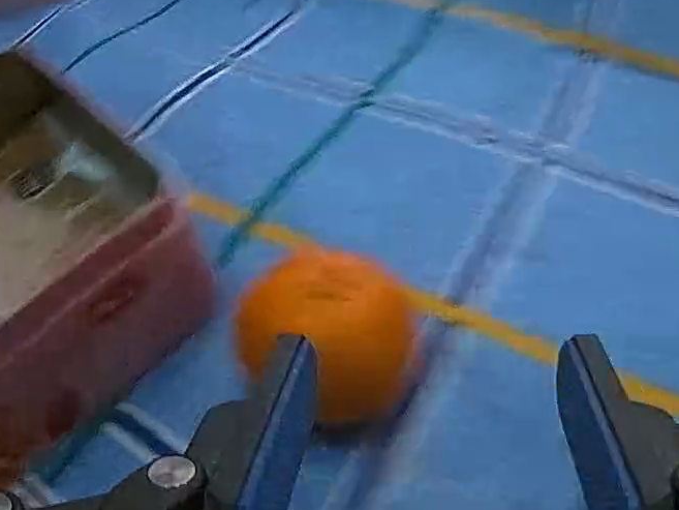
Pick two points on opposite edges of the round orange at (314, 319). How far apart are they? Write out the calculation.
Actual span ≈ 4.7 cm
Edges: (257, 280), (409, 385)
Apparent span = sqrt((409 - 257)^2 + (385 - 280)^2) = 185 px
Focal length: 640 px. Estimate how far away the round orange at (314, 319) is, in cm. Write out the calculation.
Distance = focal length * actual span / apparent span = 640 * 4.7 / 185 = 16.3 cm
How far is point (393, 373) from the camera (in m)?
0.152
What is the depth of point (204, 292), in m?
0.176
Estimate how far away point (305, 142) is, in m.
0.244
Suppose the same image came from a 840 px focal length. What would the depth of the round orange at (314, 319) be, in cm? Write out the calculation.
Distance = focal length * actual span / apparent span = 840 * 4.7 / 185 = 21.3 cm
